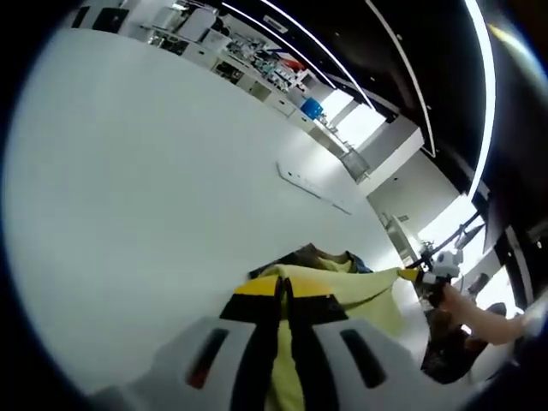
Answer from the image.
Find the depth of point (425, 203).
about 147.7 in
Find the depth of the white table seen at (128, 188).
about 4.7 in
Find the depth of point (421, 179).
about 155.9 in
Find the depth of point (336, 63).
about 168.6 in
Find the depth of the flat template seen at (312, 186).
about 17.2 in
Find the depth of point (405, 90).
about 104.3 in
